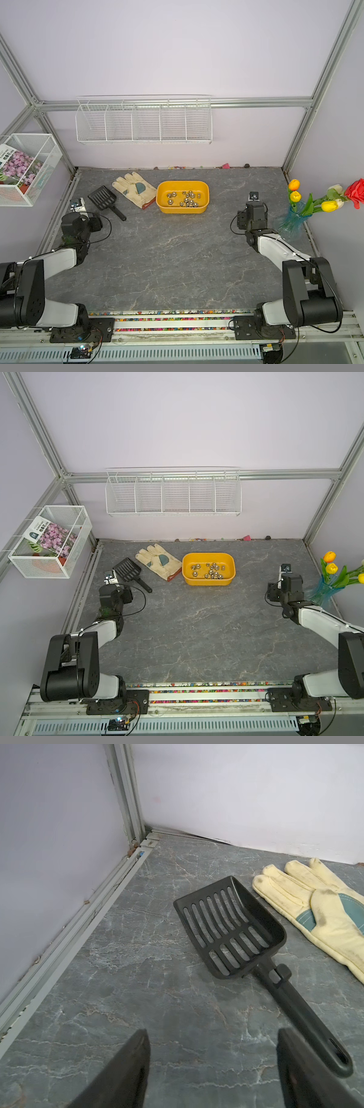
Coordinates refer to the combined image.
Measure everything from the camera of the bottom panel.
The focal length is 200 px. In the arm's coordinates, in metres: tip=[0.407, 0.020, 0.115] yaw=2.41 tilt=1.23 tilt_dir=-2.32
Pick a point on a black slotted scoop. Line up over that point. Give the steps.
Black slotted scoop: at (229, 930)
Where the gripper would land: (204, 1079)
Gap right in the picture ≈ 0.029 m
Gap up in the picture ≈ 0.148 m
Picture right, in the arm's axes = (cos(yaw), sin(yaw)) = (cos(2.41), sin(2.41)) = (-0.744, 0.668)
Picture up, in the arm's axes = (-sin(yaw), cos(yaw)) = (-0.668, -0.744)
Move = gap right × picture right + gap up × picture up = 0.029 × (-0.744, 0.668) + 0.148 × (-0.668, -0.744) = (-0.120, -0.091) m
New position = tip + move = (0.407, 0.020) + (-0.120, -0.091) = (0.287, -0.071) m
Length of the move = √((-0.120)² + (-0.091)²) = 0.151 m
Lined up before the move (within 0.02 m)? 0.151 ≥ 0.02, so no
